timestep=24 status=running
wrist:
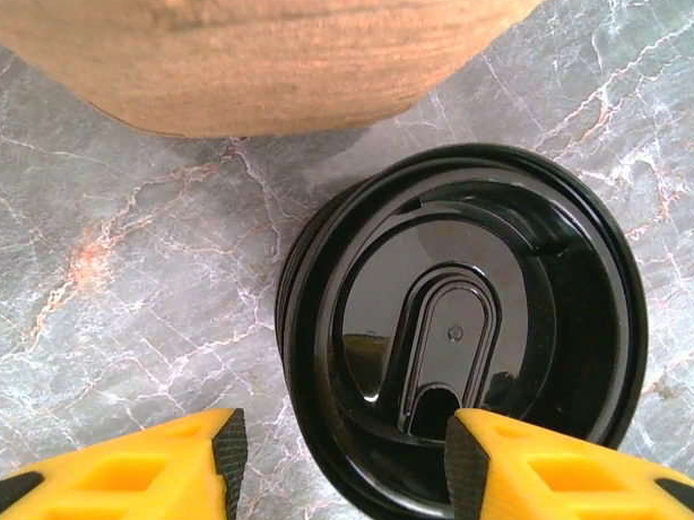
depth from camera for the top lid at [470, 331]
11.7 centimetres
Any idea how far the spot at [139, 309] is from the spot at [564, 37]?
18.2 centimetres
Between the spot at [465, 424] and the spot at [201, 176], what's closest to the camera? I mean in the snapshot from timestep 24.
The spot at [465, 424]
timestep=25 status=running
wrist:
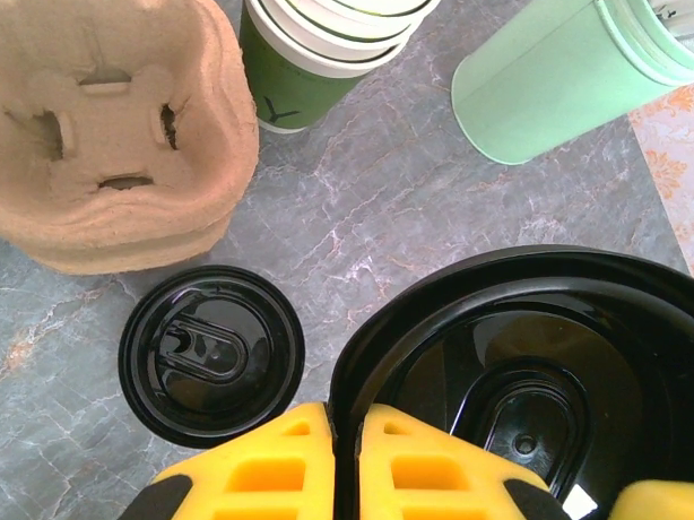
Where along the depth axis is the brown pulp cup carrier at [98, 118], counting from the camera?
19.0 centimetres
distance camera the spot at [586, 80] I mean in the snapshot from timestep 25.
28.0 centimetres
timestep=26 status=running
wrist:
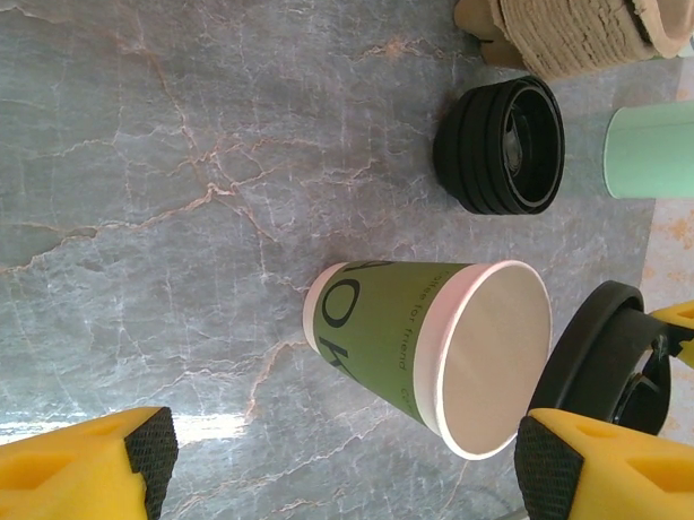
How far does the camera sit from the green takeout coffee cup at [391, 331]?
19.1 centimetres
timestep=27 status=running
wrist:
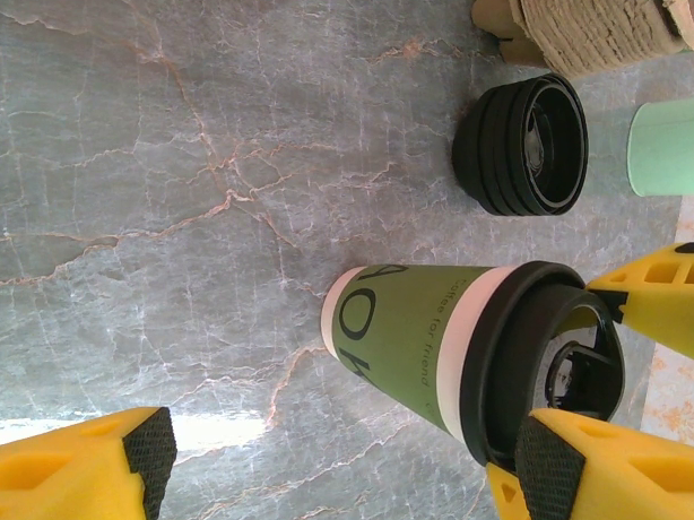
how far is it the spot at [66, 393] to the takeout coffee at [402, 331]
14.1 centimetres
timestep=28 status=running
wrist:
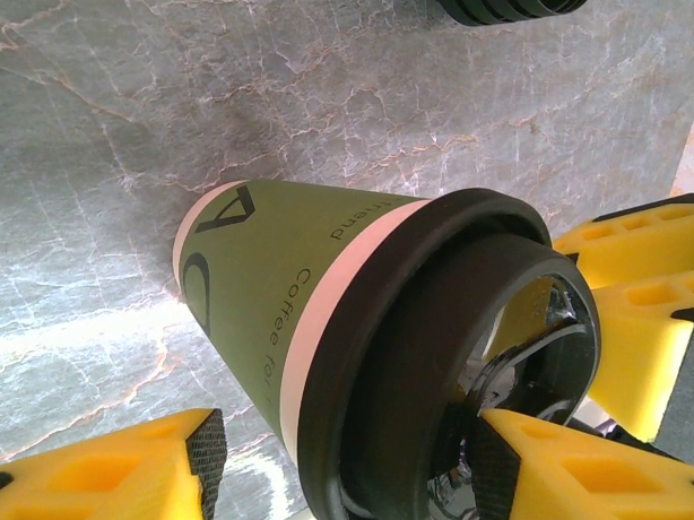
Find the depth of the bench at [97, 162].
14.3 centimetres
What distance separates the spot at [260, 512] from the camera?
24.5 centimetres
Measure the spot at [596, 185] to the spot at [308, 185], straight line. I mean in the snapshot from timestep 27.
35.1 centimetres
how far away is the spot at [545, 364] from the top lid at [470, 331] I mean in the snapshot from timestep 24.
2.4 centimetres
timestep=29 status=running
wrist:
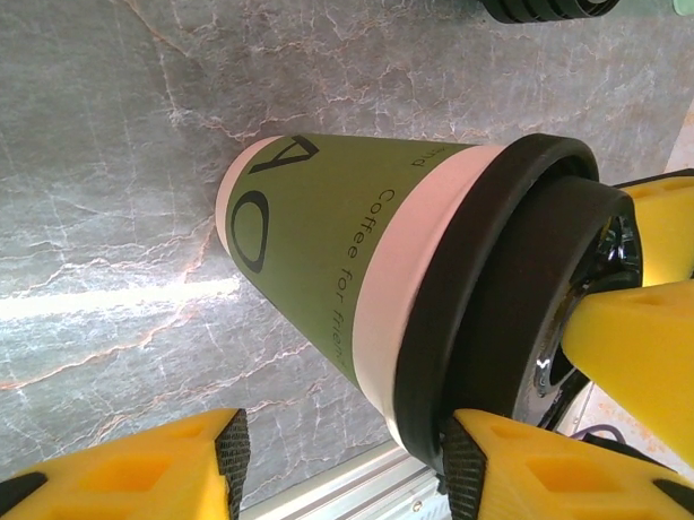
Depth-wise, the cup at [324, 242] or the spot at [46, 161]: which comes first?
The cup at [324, 242]
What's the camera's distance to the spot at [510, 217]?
8.8 centimetres
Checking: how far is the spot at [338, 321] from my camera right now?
10.2 centimetres
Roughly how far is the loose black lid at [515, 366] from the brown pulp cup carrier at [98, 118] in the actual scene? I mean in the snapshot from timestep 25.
19.1 centimetres
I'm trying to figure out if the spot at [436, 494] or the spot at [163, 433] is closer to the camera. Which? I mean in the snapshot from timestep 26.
The spot at [163, 433]
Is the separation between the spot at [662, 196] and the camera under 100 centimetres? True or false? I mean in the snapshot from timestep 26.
True
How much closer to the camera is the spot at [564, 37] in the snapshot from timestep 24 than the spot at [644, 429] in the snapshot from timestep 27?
50.2 centimetres
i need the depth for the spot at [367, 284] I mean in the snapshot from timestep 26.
22.0 centimetres
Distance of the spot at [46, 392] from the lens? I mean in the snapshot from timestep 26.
17.7 centimetres
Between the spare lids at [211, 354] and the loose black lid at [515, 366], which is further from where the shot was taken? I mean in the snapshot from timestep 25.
The spare lids
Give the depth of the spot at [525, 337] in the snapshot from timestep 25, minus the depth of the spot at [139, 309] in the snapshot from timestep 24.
-5.3 centimetres
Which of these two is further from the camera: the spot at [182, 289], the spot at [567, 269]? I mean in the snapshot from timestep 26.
The spot at [567, 269]
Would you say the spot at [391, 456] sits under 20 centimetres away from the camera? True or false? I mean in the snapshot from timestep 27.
False
